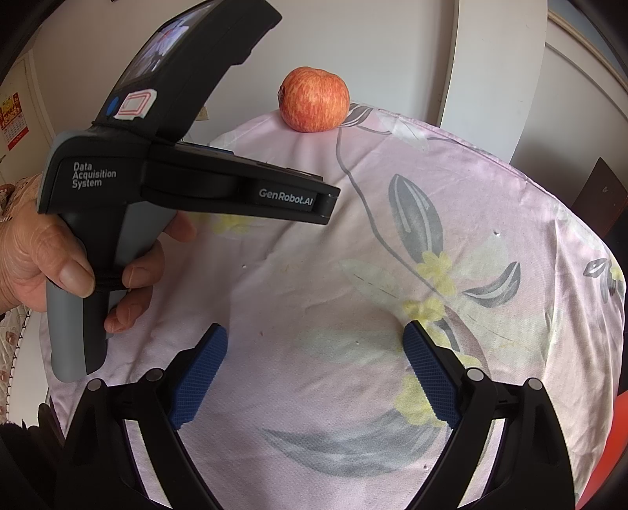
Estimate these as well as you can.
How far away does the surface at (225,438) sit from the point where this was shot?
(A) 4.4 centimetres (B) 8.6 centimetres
(B)
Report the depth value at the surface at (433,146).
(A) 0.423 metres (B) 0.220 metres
(B)
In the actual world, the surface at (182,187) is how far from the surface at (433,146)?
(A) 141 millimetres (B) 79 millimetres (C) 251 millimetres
(C)
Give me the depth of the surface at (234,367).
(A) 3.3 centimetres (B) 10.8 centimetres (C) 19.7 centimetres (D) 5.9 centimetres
(B)
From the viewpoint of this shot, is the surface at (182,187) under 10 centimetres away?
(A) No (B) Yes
(B)
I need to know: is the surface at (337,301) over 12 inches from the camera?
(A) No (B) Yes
(A)
